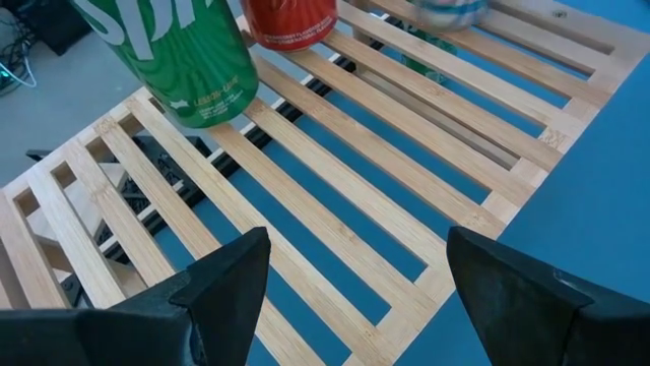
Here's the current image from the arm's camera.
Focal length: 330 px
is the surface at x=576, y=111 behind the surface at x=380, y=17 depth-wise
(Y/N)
N

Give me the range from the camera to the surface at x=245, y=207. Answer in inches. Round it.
7 inches

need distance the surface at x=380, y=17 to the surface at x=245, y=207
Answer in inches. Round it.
7 inches

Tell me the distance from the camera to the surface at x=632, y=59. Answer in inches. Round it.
8 inches

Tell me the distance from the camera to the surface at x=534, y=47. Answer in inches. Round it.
9 inches

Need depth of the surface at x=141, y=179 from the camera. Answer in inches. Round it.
8 inches

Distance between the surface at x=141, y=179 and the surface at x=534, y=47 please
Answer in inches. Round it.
11 inches

